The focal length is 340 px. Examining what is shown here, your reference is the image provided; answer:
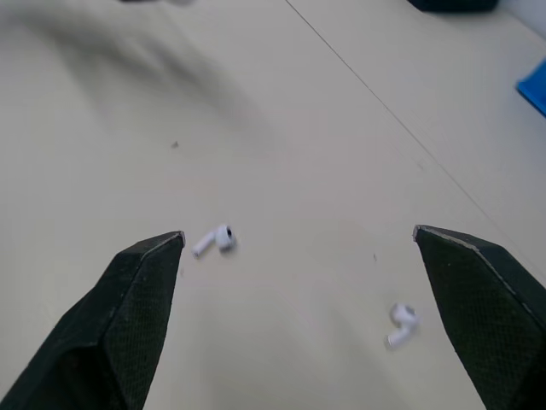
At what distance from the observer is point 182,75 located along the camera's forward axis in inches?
12.35

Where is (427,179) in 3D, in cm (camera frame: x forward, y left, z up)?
(30.3, -14.0, 2.4)

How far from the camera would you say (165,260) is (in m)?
0.086

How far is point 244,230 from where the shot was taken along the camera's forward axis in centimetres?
23.9

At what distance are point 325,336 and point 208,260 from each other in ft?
0.291

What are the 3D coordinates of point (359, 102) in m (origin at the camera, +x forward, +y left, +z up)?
(0.339, -0.087, 0.105)

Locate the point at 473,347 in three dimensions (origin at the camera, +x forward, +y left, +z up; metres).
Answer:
(0.073, -0.044, -0.031)

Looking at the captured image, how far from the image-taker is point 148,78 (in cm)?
30.4

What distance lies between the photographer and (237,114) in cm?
30.0

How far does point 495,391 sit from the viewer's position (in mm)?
66

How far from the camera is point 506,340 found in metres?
0.063

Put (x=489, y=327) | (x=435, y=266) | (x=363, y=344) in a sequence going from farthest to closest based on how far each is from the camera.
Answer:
1. (x=363, y=344)
2. (x=435, y=266)
3. (x=489, y=327)

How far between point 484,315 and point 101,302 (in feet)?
0.253

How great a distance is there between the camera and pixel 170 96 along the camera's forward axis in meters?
0.298

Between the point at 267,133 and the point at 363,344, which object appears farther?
the point at 267,133

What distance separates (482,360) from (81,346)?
0.257 feet

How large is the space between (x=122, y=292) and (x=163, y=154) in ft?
0.699

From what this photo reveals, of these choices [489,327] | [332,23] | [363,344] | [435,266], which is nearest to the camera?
[489,327]

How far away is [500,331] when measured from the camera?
6.5 centimetres

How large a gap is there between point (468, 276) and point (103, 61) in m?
0.339

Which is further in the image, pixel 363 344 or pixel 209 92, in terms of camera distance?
pixel 209 92

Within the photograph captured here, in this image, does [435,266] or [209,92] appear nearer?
[435,266]

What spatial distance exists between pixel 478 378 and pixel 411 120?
0.312 metres
